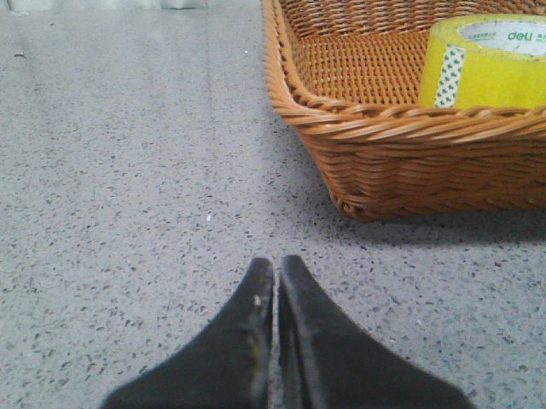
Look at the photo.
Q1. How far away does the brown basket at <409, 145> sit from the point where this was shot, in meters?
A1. About 0.152 m.

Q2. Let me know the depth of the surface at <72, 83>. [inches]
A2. It's 14.5 in away.

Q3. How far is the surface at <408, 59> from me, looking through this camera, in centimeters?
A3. Around 36.7 cm.

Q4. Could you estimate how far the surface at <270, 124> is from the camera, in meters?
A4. Somewhere near 0.296 m.

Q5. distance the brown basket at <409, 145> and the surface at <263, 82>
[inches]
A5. About 9.2 in apart.

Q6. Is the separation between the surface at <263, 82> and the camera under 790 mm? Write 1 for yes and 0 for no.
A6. 1

